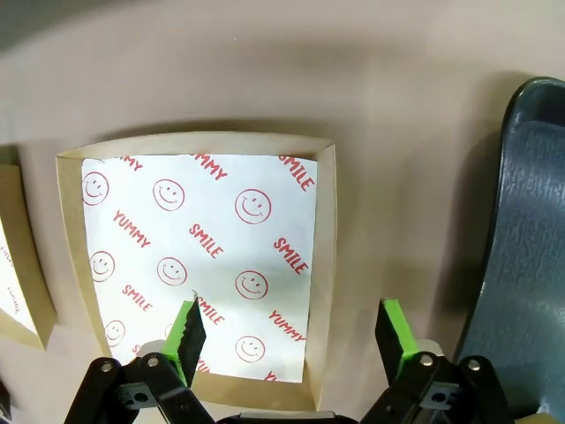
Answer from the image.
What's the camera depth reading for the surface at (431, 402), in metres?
0.083 m
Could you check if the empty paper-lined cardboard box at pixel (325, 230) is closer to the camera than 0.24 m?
Yes
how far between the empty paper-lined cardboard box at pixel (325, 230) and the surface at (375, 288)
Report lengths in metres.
0.045 m
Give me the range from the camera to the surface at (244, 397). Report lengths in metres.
0.165 m
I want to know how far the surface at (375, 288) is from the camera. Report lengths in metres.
0.162 m
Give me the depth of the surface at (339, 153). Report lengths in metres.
0.143 m
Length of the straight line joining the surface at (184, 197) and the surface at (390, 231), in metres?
0.104 m
